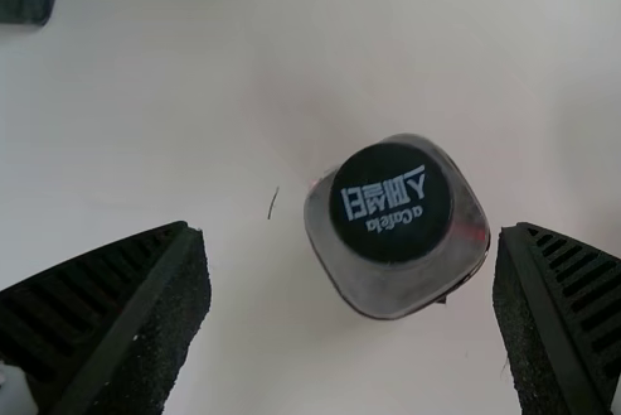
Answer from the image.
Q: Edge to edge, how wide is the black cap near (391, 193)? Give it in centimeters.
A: around 3.6 cm
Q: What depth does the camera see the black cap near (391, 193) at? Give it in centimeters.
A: around 14.7 cm
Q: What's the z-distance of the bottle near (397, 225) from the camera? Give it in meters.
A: around 0.145 m
